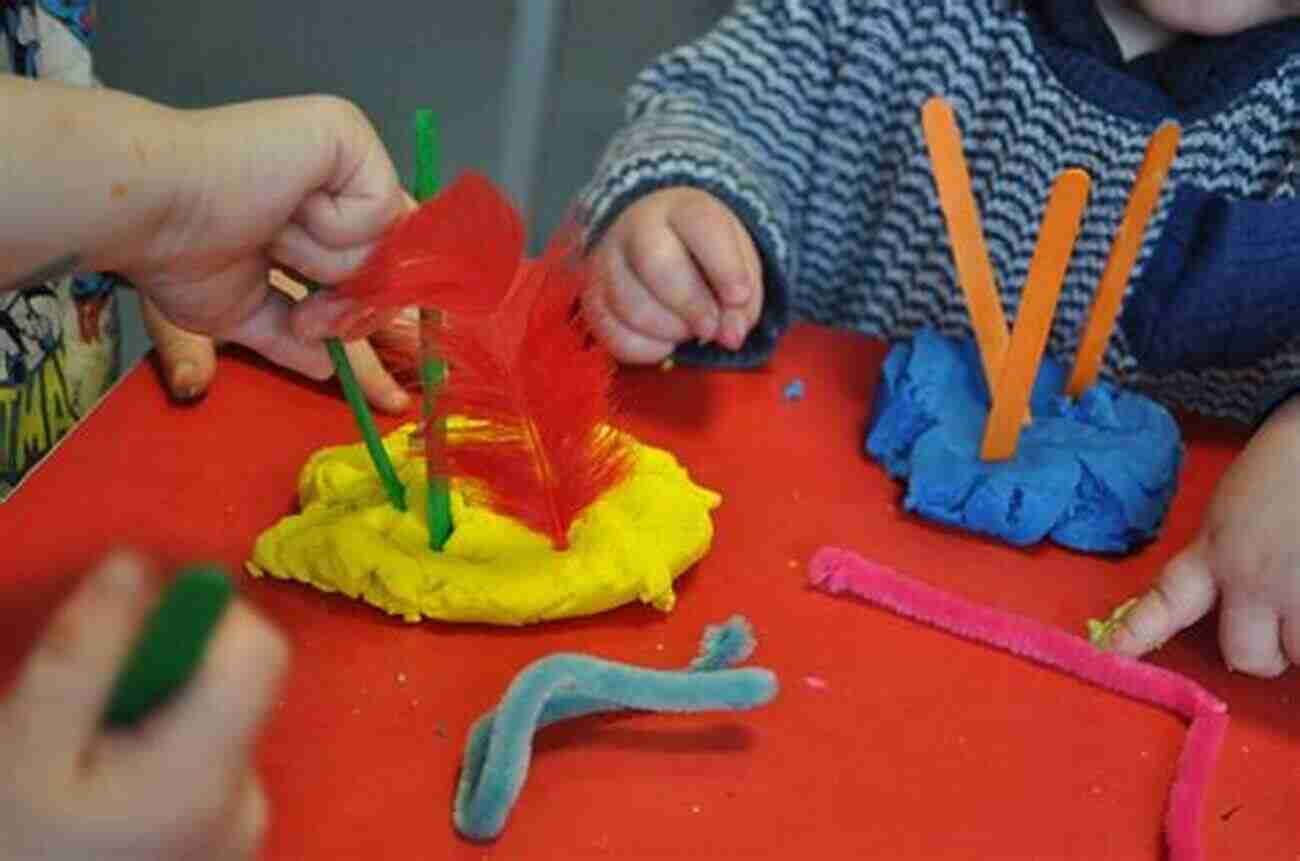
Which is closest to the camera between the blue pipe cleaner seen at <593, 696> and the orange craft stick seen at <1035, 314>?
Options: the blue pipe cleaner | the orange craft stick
the blue pipe cleaner
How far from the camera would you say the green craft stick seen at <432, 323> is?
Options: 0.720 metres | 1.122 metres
0.720 metres
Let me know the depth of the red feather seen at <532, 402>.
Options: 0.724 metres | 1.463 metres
0.724 metres
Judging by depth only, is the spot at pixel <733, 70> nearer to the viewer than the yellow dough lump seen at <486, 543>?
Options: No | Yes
No
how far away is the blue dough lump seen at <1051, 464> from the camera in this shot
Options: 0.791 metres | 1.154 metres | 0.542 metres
0.791 metres
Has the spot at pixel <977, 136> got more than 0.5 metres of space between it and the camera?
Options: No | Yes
Yes
